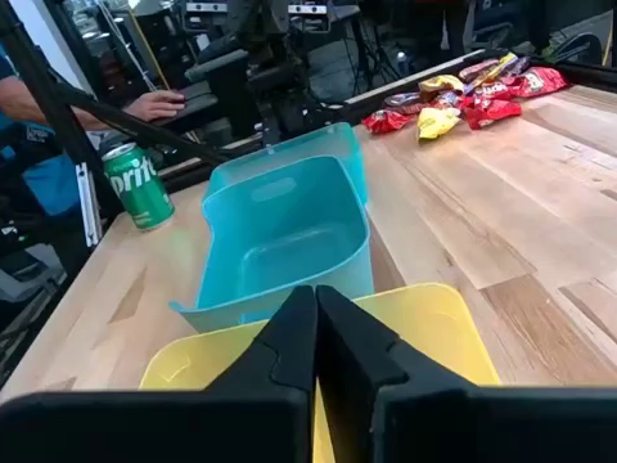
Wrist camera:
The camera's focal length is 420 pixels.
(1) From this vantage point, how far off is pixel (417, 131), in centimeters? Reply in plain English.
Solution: Pixel (417, 131) appears at a camera distance of 60.2 cm.
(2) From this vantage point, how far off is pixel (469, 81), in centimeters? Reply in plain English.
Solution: Pixel (469, 81) appears at a camera distance of 67.2 cm.
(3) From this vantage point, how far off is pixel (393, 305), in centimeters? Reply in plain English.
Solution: Pixel (393, 305) appears at a camera distance of 24.0 cm.
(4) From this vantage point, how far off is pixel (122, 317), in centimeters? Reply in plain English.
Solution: Pixel (122, 317) appears at a camera distance of 43.4 cm.
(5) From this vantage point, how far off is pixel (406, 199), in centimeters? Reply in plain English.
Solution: Pixel (406, 199) appears at a camera distance of 45.4 cm.
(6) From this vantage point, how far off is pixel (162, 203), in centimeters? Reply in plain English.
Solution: Pixel (162, 203) appears at a camera distance of 61.2 cm.
